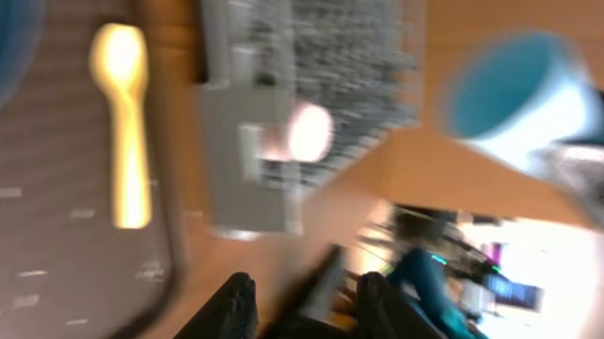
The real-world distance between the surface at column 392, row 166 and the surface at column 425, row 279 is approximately 109.4 centimetres.
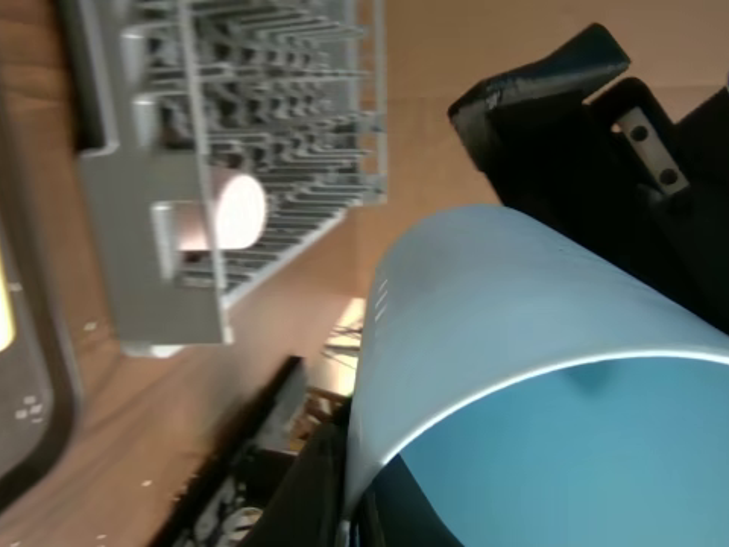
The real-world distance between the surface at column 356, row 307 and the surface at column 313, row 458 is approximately 95.9 centimetres.
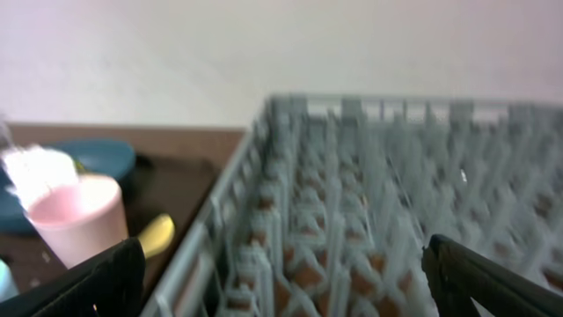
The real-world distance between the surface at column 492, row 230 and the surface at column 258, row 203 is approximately 27.8 centimetres.
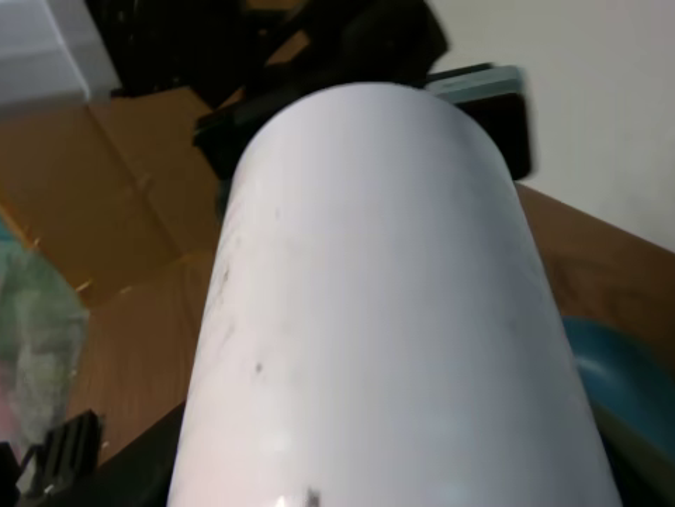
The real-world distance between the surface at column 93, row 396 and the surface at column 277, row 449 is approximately 76.3 centimetres.
